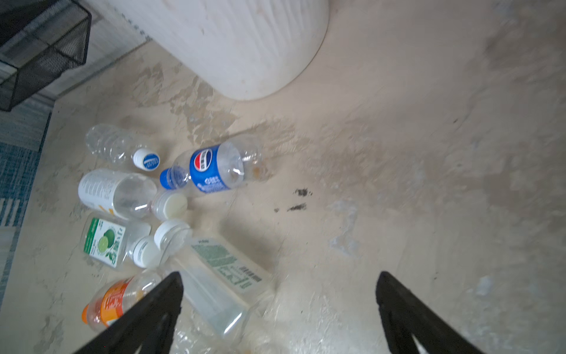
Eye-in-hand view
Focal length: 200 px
how far forward must the claw go to be level with the white bottle at (110, 142)
Answer in a sentence.

Counting only the direction the gripper points, the white bottle at (110, 142) is ahead of the jaw tips by 24.3 centimeters.

how far forward must the claw go to be level with the green-printed label at (225, 263)
Answer in a sentence.

Counting only the direction the gripper points, the green-printed label at (225, 263) is ahead of the jaw tips by 9.4 centimeters.

Is the white bottle at (110, 142) rightward of where the gripper currently is?

no

Must the jaws be moved left so they line up with the green-printed label at (225, 263)?

yes

